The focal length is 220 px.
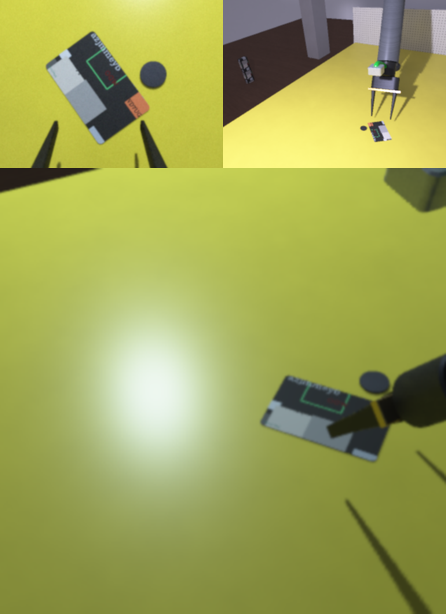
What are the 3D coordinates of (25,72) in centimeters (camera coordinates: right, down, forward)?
(-7.8, -1.0, 19.7)

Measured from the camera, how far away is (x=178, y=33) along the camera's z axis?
0.638 feet

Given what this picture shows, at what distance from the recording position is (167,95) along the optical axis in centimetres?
18.7

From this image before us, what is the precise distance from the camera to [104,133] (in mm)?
184

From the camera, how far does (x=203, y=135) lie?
18.0cm

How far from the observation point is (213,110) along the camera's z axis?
182 millimetres

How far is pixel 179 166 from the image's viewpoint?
0.581ft

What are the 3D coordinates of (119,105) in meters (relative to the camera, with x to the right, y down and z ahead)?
(0.007, 0.019, 0.187)

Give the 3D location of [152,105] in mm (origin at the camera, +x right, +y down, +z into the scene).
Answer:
(35, 19, 186)

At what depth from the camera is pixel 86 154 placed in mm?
183

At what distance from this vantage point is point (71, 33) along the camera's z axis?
0.200 metres

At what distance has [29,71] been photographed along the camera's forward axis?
0.647ft
